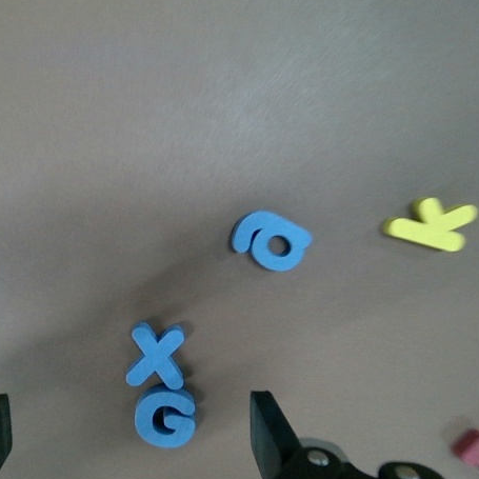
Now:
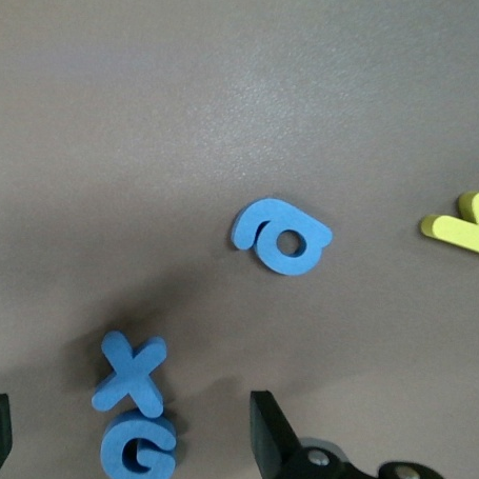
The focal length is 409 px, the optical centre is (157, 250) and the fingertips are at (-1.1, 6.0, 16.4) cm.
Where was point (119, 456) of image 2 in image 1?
[150, 421]
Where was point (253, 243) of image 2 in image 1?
[249, 247]
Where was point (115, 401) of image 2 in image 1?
[144, 378]
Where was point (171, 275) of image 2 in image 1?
[182, 273]
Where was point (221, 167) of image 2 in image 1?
[219, 180]
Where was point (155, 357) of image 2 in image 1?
[175, 341]
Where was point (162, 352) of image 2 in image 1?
[180, 336]
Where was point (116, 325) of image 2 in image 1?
[140, 314]
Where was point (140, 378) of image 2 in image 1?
[163, 358]
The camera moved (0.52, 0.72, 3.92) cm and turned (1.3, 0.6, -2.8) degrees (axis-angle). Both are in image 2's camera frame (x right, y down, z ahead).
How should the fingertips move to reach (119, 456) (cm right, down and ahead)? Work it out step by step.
Same point in image 1: (150, 421)
Lens distortion: small
With the camera's turn undone = (150, 421) rotated by (-1.3, -0.6, 2.8) degrees = (137, 431)
Disparity in y = 431 - 456 = -25 px
Pixels from centre = 431 - 250 = 181 px
Depth = (focal length * move down - pixels from centre * move ahead) / disparity = (409 * 0.72 - 181 * 3.92) / (-25) = (294.48 - 709.52) / (-25) = -415.04 / (-25) = 16.6 cm
Right of the camera: about -1.6 cm
Down from the camera: about 8.5 cm
Offset = (right, down, depth) - fingertips = (-1.6, 8.5, 16.6) - (-1.1, 6.0, 16.4) = (-0.5, 2.5, 0.2) cm
Would closing now pinch that exact spot? no
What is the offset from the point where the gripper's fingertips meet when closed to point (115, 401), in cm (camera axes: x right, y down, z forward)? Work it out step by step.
Same point in image 1: (144, 378)
Lens distortion: small
With the camera's turn undone = (144, 378) rotated by (-1.3, -0.6, 2.8) degrees = (133, 387)
Disparity in x = 133 - 115 = 18 px
Pixels from centre = 133 - 157 = -24 px
Depth = (focal length * move right - pixels from centre * move ahead) / disparity = (409 * 0.52 - (-24) * 3.92) / 18 = (212.68 - (-94.08)) / 18 = 306.76 / 18 = 17.0 cm
Right of the camera = (x - centre x) * depth / focal length = (115 - 157) * 17.0 / 409 = -1.7 cm
Down from the camera = (y - centre y) * depth / focal length = (401 - 250) * 17.0 / 409 = 6.3 cm
Offset = (right, down, depth) - fingertips = (-1.7, 6.3, 17.0) - (-1.1, 6.0, 16.4) = (-0.6, 0.3, 0.6) cm
Would closing now pinch that exact spot? maybe
